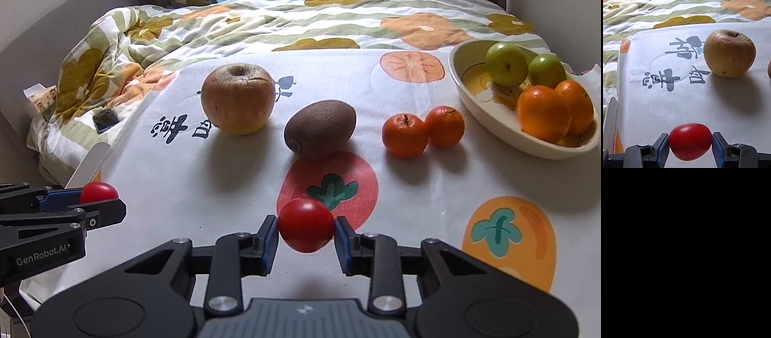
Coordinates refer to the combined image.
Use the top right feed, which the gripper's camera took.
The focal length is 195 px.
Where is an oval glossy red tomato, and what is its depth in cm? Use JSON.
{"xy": [689, 141], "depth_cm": 13.6}
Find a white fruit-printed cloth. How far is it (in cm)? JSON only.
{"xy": [652, 100], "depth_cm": 25.8}
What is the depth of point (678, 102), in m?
0.256
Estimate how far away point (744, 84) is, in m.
0.275
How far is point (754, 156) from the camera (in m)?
0.092
